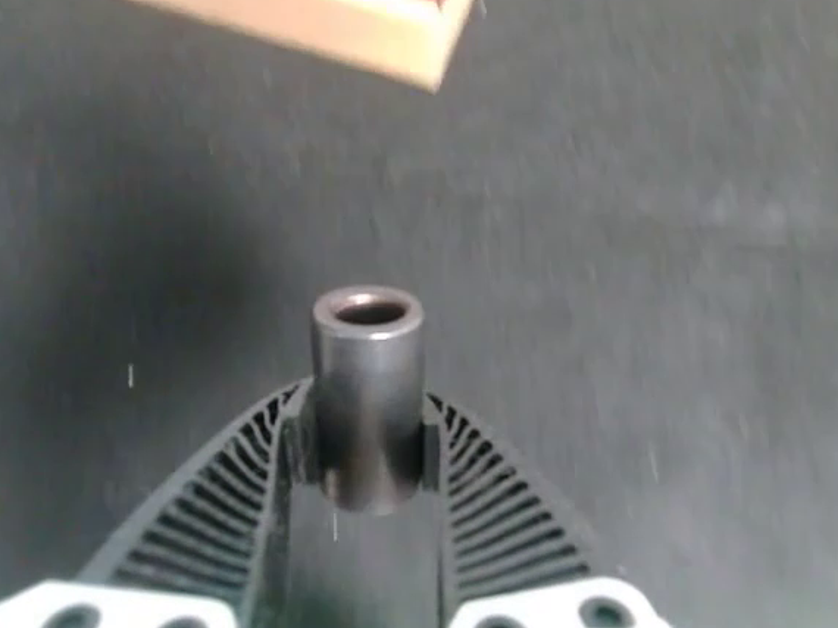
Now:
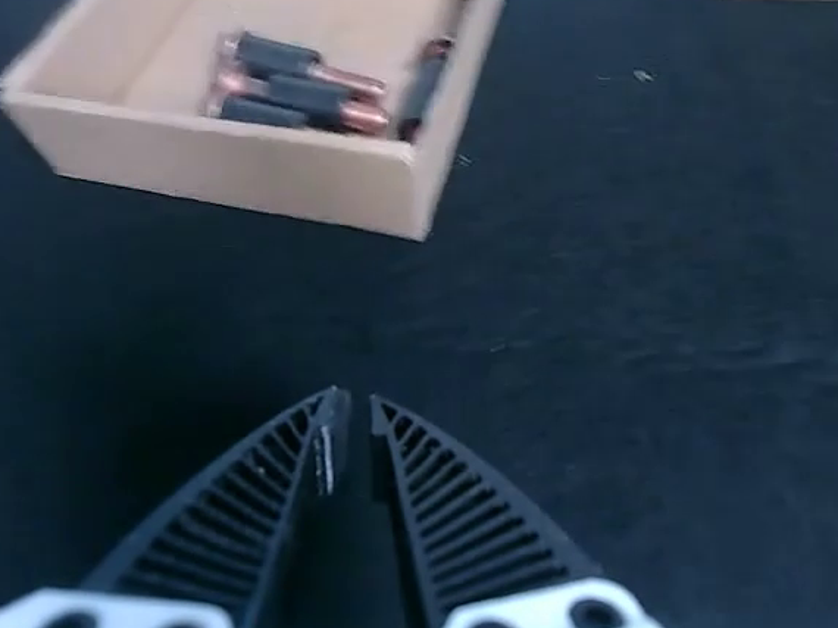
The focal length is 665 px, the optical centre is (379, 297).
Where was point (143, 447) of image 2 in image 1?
[195, 259]
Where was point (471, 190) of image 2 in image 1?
[484, 42]
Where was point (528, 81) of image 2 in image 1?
out of view
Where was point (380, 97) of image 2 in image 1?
out of view
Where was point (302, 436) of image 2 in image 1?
on the gripper
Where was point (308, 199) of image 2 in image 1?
[334, 41]
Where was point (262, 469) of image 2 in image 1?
on the gripper
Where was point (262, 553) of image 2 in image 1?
on the gripper
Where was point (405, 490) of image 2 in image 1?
on the gripper
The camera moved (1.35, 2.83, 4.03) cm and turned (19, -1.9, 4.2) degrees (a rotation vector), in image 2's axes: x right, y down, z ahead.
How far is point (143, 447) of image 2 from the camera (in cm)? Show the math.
Same point in image 1: (195, 259)
Lens distortion: small
Without the rotation = (195, 259) rotated by (-19, 1.9, -4.2) degrees = (218, 497)
Parallax in x = 218 − 143 = 75 px
Pixels from centre = 218 − 379 = -161 px
Depth = (focal length × move right − pixels from centre × move ahead) / parallax = (665 × 1.35 − (-161) × 4.03) / 75 = (897.75 − (-648.83)) / 75 = 1546.58 / 75 = 20.6 cm
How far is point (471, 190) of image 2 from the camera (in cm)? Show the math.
Same point in image 1: (484, 42)
Lens distortion: small
Without the rotation = (484, 42) rotated by (-19, 1.9, -4.2) degrees = (489, 266)
Parallax in y = 266 − 190 = 76 px
Pixels from centre = 266 − 297 = -31 px
Depth = (focal length × move down − pixels from centre × move ahead) / parallax = (665 × 2.83 − (-31) × 4.03) / 76 = (1881.95 − (-124.93)) / 76 = 2006.88 / 76 = 26.4 cm
